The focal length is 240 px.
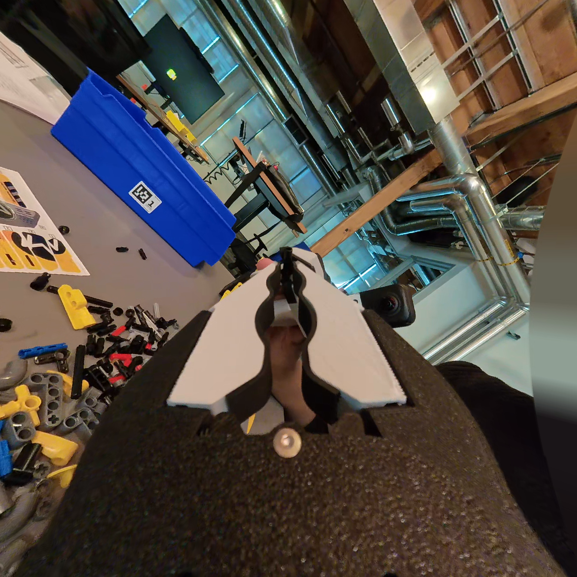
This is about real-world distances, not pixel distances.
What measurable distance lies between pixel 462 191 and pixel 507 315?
1487 mm

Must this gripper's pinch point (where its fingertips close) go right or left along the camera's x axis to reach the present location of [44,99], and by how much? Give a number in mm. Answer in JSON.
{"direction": "left", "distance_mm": 392}

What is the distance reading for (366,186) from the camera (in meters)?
4.17

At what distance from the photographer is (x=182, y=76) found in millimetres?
4754

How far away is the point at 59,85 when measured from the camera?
0.49 m

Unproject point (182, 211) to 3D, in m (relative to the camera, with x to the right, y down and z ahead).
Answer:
(-0.175, -0.128, 0.401)

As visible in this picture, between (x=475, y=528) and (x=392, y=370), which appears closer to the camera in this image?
(x=475, y=528)

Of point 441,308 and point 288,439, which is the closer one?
point 288,439

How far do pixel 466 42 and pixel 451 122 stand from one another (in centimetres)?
59.2

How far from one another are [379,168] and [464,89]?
4.535 ft

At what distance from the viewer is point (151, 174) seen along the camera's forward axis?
1.223ft

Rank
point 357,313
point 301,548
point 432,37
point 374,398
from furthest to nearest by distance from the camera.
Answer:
point 432,37, point 357,313, point 374,398, point 301,548

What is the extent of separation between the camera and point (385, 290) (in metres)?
0.26

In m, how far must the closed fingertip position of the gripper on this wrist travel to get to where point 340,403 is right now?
0.10

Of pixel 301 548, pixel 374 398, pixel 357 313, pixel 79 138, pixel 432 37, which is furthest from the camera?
pixel 432 37

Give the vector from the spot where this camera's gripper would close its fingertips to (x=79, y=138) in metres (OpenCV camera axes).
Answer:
(-0.297, -0.199, 0.191)

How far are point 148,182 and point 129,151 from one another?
0.04m

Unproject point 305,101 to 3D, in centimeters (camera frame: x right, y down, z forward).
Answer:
(32.3, -356.6, 460.7)

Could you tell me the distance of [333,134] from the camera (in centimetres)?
446.3

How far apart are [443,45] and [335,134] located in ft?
6.96

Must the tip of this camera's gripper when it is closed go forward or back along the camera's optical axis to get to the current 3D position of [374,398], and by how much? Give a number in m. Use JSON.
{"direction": "back", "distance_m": 0.088}

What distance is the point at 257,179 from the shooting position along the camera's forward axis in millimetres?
1626

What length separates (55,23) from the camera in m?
1.26

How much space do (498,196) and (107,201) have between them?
3.57 meters

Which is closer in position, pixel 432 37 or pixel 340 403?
pixel 340 403

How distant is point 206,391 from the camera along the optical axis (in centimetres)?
6.6

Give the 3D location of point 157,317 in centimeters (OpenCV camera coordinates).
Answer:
(-14.2, 3.2, 26.2)
